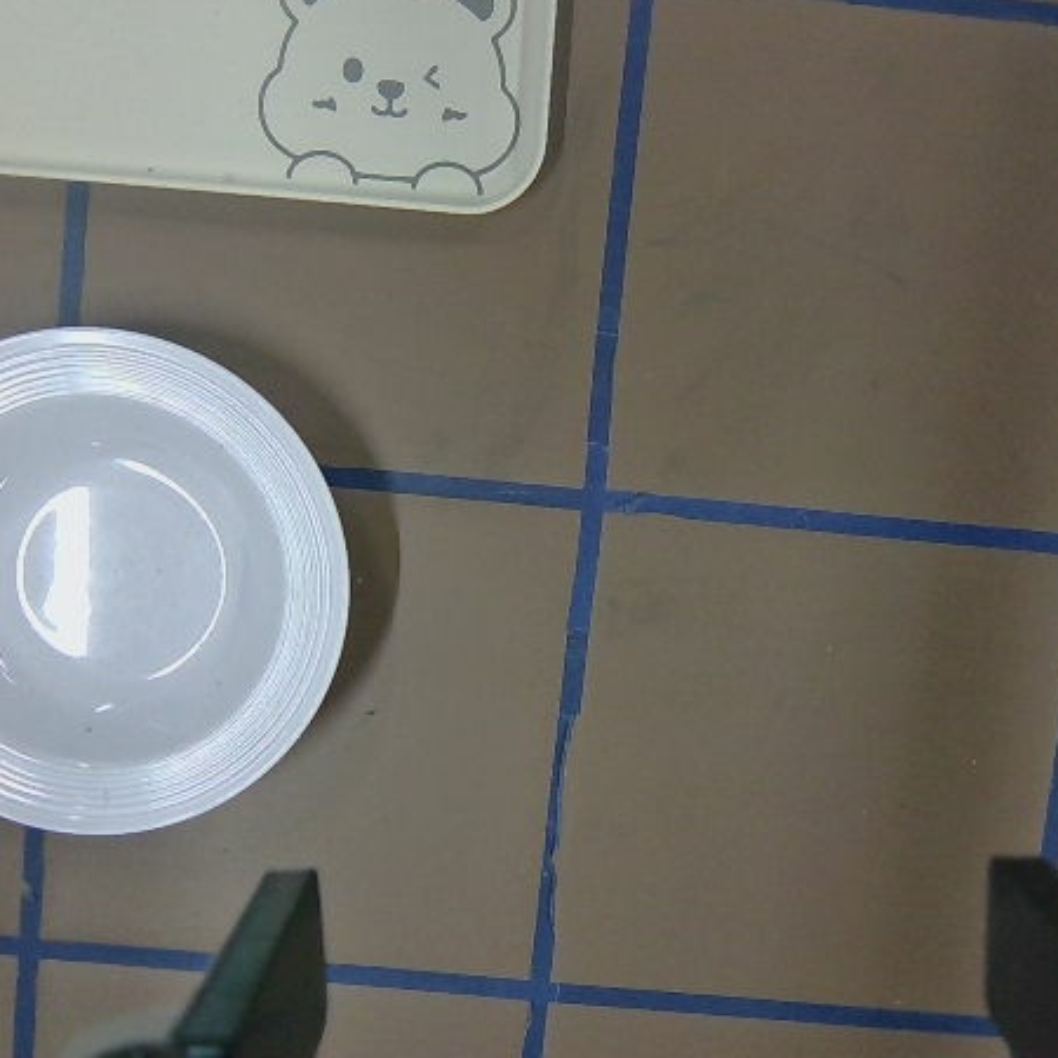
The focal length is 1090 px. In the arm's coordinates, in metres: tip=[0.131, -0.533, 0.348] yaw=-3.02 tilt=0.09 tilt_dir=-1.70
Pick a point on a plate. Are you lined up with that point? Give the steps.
Plate: at (95, 577)
Going straight down, the gripper lands at: (578, 601)
Error right in the picture ≈ -0.223 m
Error up in the picture ≈ 0.017 m
Picture right, in the arm's axes = (cos(yaw), sin(yaw)) = (cos(-3.02), sin(-3.02)) = (-0.993, -0.121)
Picture up, in the arm's axes = (-sin(yaw), cos(yaw)) = (0.121, -0.993)
Move = error right · picture right + error up · picture up = -0.223 · (-0.993, -0.121) + 0.017 · (0.121, -0.993) = (0.223, 0.010) m
New position = tip + move = (0.131, -0.533) + (0.223, 0.010) = (0.354, -0.523) m
Distance to move = √(0.223² + 0.010²) = 0.223 m
Lined up (within 0.02 m)? 0.223 ≥ 0.02, so no
